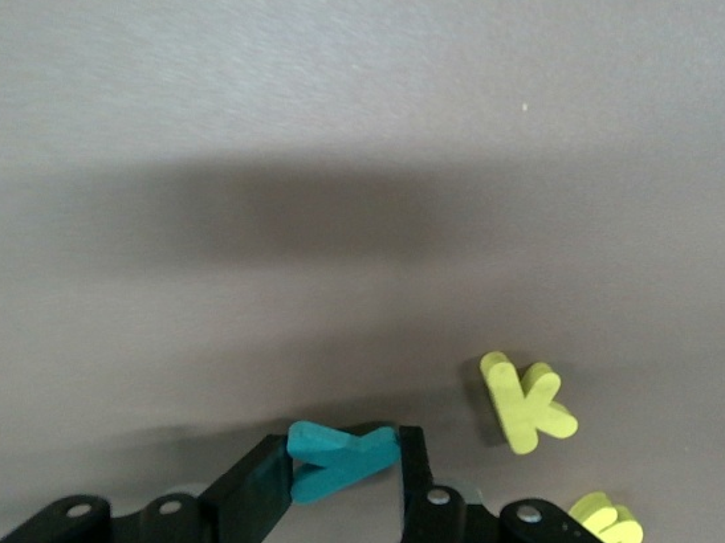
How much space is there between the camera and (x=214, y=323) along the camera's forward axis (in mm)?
147

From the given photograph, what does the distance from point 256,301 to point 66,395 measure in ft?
0.201

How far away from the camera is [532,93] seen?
13.8 centimetres

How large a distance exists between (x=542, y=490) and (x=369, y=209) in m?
0.114

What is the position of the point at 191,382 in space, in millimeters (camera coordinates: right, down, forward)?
(-50, 32, 151)

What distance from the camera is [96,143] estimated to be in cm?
13.1

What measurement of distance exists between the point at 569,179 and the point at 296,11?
87 mm

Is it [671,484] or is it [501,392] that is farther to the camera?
[671,484]

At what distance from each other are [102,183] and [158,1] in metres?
0.047

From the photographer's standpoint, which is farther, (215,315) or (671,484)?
(671,484)

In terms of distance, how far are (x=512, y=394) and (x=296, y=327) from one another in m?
0.068

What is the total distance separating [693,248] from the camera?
15.5 cm

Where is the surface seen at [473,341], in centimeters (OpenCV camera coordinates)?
(3.4, 2.1, 15.6)

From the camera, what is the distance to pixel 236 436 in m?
0.157

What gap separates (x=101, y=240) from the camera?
5.42 inches

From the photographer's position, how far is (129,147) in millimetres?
132

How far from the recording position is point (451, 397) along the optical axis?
0.161 meters

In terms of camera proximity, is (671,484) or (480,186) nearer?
(480,186)

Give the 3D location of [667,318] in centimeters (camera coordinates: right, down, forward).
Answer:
(9.7, 1.5, 16.1)

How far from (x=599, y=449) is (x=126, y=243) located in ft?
0.532

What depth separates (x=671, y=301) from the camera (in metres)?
0.160
